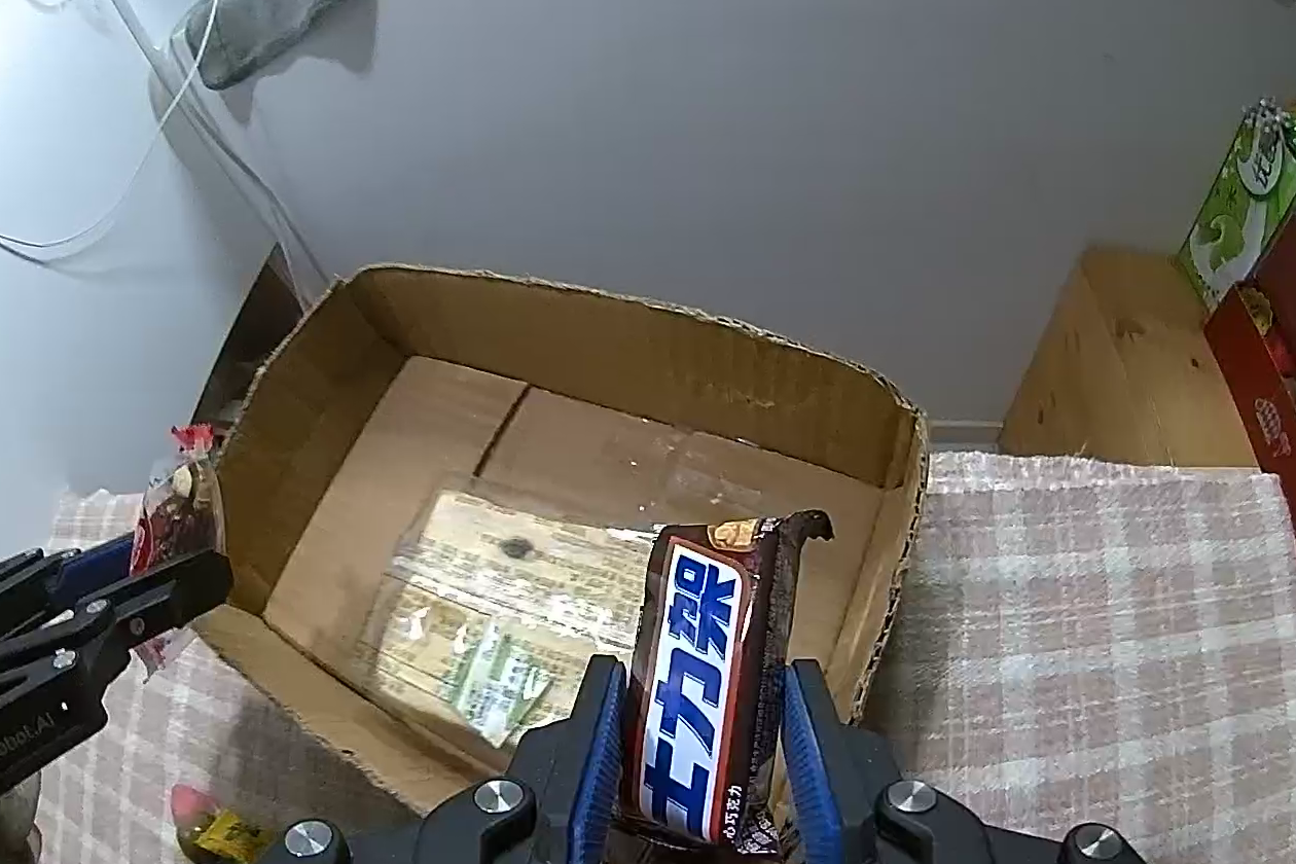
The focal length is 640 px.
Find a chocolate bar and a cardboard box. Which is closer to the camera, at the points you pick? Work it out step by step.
Chocolate bar: at (700, 717), depth ≈ 10.4 cm
Cardboard box: at (603, 405), depth ≈ 26.2 cm
Depths: 10.4 < 26.2
Closer to the camera: chocolate bar
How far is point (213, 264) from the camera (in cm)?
50.6
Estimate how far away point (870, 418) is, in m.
0.201
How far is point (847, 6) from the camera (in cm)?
38.1
